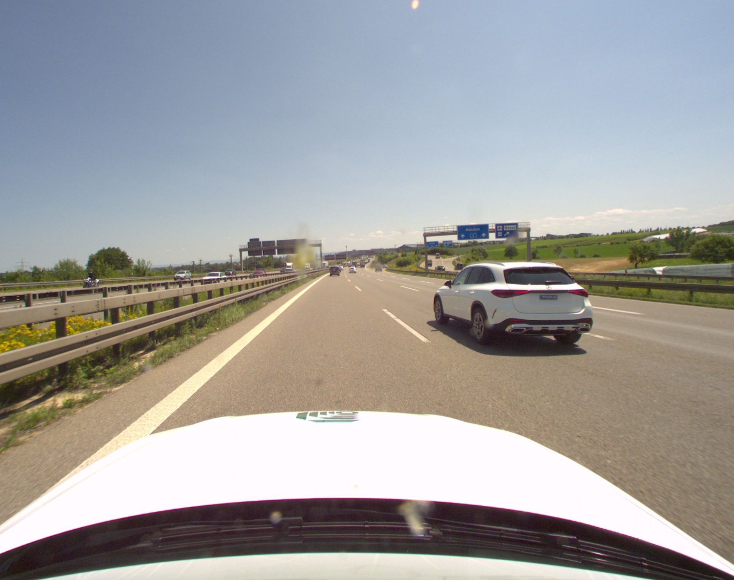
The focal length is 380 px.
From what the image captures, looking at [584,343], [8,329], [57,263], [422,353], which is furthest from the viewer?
[57,263]

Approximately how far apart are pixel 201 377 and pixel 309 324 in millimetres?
5334

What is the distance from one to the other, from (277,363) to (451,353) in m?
3.12

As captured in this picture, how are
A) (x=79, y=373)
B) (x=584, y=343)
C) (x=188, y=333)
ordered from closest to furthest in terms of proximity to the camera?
(x=79, y=373) < (x=584, y=343) < (x=188, y=333)

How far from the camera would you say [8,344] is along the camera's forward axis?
5.09 meters

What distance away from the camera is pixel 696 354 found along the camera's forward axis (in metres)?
7.29

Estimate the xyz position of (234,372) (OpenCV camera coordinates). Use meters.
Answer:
(-2.02, 1.23, 5.63)

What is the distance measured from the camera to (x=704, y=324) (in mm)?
10817

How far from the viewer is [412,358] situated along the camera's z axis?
6.67 m

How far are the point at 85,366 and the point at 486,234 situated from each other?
66.9m

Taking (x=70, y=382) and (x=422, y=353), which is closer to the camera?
(x=70, y=382)

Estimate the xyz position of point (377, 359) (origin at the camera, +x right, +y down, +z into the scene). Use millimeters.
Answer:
(139, 1139, 6531)

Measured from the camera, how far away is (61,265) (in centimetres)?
4495

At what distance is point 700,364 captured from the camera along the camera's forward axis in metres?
6.56

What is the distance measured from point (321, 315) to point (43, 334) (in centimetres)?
789

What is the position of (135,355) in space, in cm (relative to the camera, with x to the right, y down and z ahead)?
(-412, 116, 640)

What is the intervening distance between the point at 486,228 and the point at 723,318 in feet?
186

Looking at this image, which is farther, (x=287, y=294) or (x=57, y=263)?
(x=57, y=263)

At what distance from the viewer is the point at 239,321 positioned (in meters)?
11.3

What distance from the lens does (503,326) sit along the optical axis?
22.7 ft

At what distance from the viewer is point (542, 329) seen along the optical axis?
569 centimetres

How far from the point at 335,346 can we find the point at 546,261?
4110 millimetres

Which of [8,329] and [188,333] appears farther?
[188,333]
